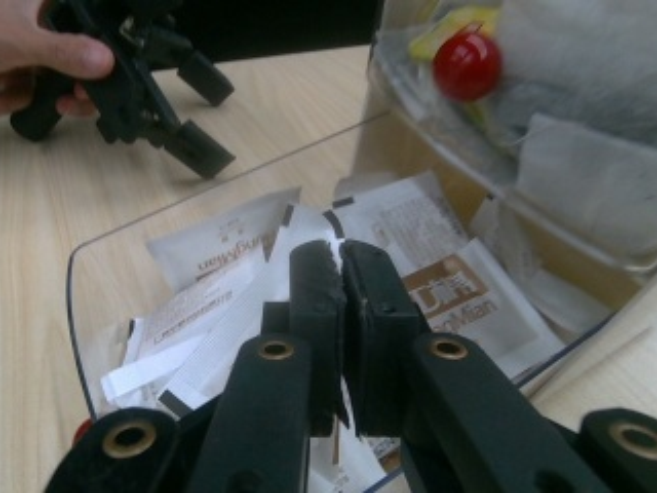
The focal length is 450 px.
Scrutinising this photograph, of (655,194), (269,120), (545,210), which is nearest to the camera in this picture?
(655,194)

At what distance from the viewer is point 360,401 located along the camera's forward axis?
0.079m

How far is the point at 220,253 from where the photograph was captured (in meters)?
0.187

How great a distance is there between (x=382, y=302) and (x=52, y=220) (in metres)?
0.232

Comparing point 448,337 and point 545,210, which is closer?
point 448,337

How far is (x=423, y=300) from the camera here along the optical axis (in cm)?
15.8

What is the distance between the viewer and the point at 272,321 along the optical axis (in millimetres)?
84

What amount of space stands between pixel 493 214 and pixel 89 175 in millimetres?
235

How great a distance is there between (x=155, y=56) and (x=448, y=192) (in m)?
0.228

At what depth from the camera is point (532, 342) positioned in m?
0.160

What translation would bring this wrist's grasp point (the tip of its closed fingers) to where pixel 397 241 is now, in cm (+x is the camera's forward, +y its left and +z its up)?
(6.8, -2.7, 0.9)

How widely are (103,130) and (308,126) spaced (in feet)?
0.484

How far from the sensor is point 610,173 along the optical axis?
0.110 metres

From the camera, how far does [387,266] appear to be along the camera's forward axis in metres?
0.095

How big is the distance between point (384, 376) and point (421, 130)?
0.100 metres

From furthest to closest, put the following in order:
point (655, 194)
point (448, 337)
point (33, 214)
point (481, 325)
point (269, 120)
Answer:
point (269, 120)
point (33, 214)
point (481, 325)
point (655, 194)
point (448, 337)

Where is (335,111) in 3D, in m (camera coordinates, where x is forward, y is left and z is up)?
(0.359, -0.005, 0.108)

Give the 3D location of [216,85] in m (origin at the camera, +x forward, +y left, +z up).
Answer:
(0.336, 0.086, 0.124)

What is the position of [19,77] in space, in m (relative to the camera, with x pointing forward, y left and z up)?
(0.252, 0.186, 0.102)

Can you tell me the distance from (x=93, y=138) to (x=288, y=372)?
295 millimetres

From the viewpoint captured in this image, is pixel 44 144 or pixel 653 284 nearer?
pixel 653 284

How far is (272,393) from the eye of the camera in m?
0.060

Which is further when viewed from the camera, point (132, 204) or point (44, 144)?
point (44, 144)

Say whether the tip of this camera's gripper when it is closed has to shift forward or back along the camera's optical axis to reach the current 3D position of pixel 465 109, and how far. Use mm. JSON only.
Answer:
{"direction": "forward", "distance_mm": 19}

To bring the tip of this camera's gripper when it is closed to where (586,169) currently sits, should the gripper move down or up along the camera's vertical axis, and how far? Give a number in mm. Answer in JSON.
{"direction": "up", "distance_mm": 25}

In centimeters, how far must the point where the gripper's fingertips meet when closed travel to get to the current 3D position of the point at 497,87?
6.6

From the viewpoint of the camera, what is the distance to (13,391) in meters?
0.174
